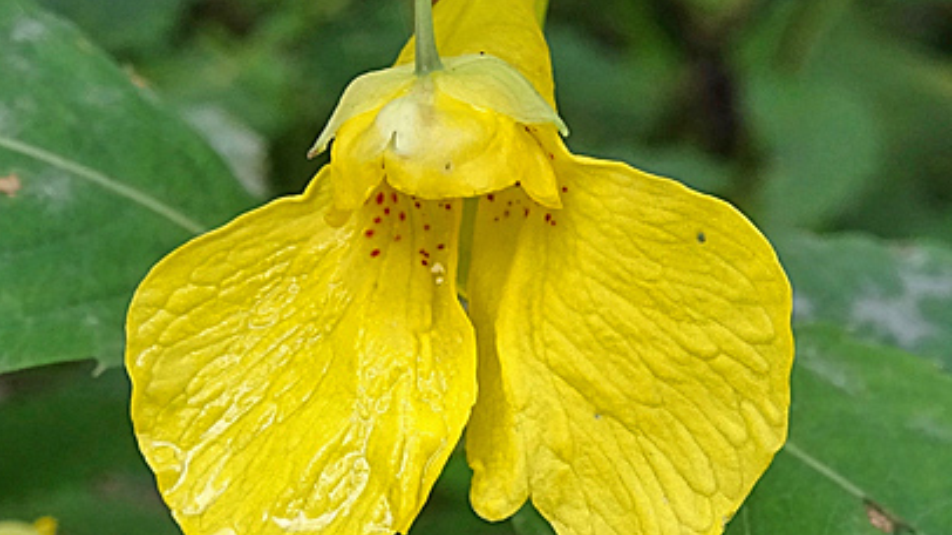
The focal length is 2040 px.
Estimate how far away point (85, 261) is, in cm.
11.4
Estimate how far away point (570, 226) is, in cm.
9.8
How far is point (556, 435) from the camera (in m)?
0.096
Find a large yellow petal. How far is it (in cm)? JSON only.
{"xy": [301, 388], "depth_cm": 9.7}
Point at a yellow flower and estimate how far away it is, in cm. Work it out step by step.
Location: (399, 362)
Edge pixels: (137, 414), (774, 259)
Span in the image = sqrt((774 - 137)^2 + (414 - 259)^2) = 656 px
Real span ≈ 3.1 cm
Depth = focal length * real span / span in the image = 2040 * 3.1 / 656 = 9.6 cm
